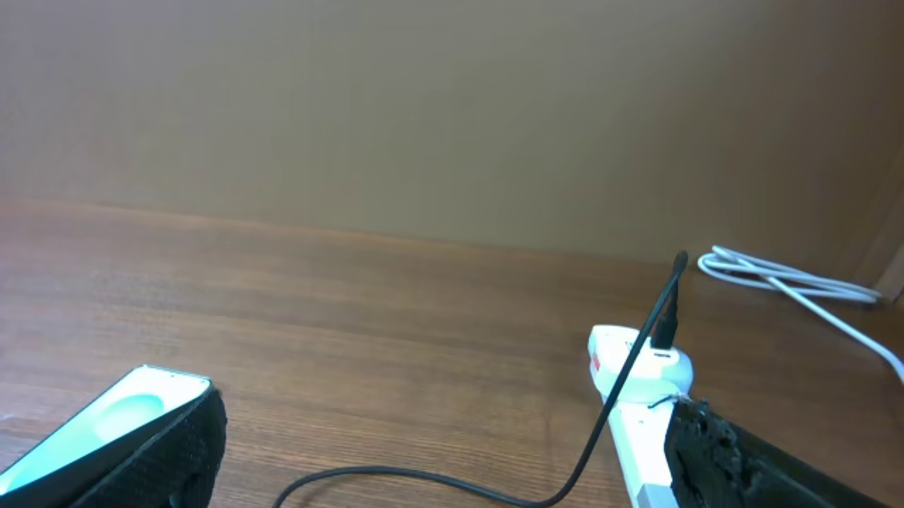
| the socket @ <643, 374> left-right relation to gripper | right |
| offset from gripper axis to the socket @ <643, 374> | right: 13.9 centimetres; down: 14.5 centimetres |
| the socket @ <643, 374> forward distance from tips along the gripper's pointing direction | 19.1 centimetres |
